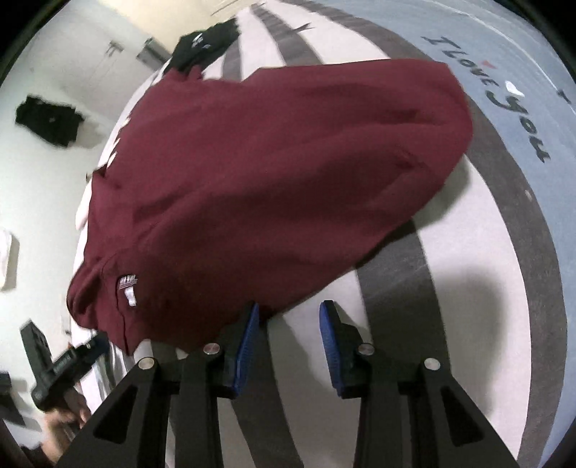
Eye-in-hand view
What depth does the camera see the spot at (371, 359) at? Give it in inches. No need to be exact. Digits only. 3
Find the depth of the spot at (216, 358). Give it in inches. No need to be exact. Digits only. 3
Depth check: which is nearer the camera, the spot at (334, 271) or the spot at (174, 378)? spot at (174, 378)
